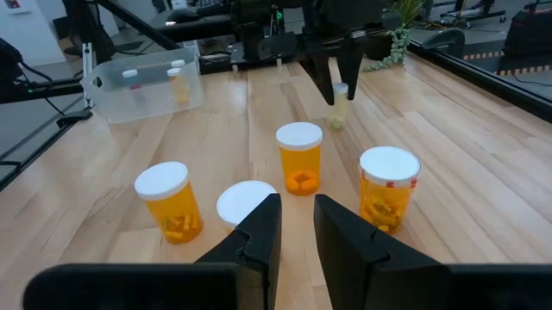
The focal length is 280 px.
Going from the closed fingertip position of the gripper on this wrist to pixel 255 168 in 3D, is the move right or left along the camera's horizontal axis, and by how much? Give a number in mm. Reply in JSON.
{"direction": "left", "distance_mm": 31}

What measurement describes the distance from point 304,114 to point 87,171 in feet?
1.073

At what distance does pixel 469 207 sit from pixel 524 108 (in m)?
0.259

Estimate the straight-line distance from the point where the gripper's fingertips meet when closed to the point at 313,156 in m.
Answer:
0.168

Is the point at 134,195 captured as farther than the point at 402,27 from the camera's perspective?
No

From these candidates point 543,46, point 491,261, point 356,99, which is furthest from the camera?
point 543,46

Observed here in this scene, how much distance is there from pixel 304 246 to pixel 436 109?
0.327 m

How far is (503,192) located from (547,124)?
0.594 feet

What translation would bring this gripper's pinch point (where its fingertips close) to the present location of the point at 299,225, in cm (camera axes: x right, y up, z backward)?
(1.6, -4.7, -16.0)

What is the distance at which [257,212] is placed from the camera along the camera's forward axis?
0.088 m

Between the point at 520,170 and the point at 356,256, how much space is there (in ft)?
1.115

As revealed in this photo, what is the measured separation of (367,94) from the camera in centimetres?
50.3

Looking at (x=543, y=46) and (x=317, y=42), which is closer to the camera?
(x=317, y=42)

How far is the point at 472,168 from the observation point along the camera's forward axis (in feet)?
1.016

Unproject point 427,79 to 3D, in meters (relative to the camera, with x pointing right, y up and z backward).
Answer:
(0.297, 0.148, -0.532)

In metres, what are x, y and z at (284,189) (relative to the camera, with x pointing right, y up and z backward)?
(0.013, -0.037, -0.312)

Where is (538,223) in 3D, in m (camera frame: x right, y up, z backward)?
(0.232, -0.058, -0.242)

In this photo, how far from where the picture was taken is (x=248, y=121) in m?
0.460

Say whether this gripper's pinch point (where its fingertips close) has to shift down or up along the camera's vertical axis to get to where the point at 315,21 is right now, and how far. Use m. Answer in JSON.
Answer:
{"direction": "up", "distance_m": 0.178}

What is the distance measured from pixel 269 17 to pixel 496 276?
69.0 centimetres

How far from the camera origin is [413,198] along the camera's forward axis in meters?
0.279

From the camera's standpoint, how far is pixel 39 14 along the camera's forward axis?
3.400 m

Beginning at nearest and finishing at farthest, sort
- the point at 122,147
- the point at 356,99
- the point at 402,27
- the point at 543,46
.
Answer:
1. the point at 122,147
2. the point at 356,99
3. the point at 402,27
4. the point at 543,46

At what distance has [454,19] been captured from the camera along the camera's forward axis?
448.0 centimetres

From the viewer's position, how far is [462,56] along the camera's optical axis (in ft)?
2.061

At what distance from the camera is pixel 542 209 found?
0.833 ft
